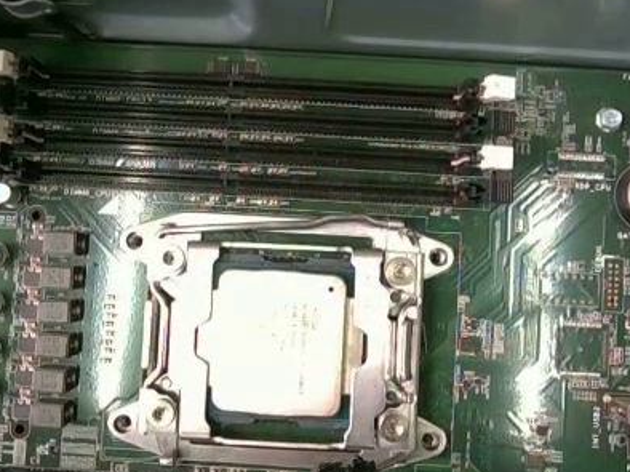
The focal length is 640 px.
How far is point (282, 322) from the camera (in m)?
0.187
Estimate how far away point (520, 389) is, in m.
0.194
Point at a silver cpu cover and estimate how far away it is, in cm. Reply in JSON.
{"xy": [285, 320], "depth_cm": 18.7}
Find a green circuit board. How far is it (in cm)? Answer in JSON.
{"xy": [565, 309], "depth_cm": 19.5}
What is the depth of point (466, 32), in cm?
18.4
